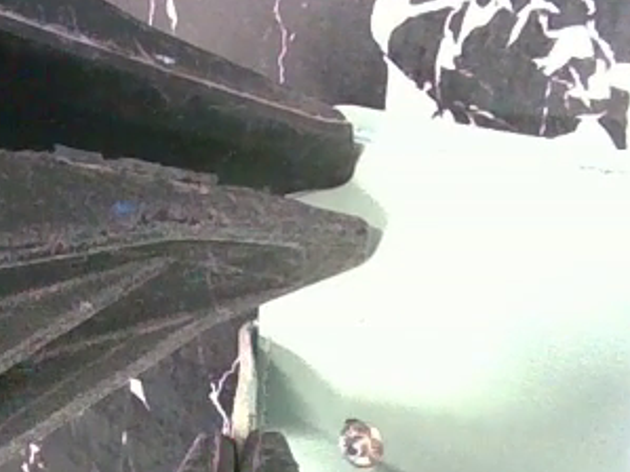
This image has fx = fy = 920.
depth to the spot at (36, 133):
132 mm
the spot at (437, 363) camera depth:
150 mm
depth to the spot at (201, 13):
189 mm
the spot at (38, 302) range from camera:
121 mm
